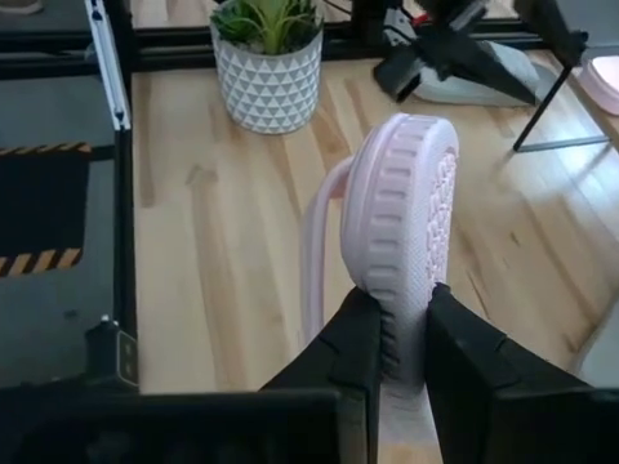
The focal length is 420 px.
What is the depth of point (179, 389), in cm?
39.0
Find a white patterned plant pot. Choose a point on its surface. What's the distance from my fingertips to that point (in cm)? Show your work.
Where the fingertips would meet: at (409, 300), depth ≈ 10.9 cm
White patterned plant pot: at (268, 83), depth ≈ 50.3 cm
Ahead = object depth - fingertip depth = 50.3 - 10.9 = 39.4 cm
Right of the fingertips ≈ -13.0 cm
Down from the fingertips ≈ -19.3 cm
Total distance = √(ahead² + right² + down²) = √(39.4² + (-13.0)² + (-19.3)²) = 45.8 cm
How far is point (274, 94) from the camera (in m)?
0.52
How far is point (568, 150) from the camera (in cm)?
65.4
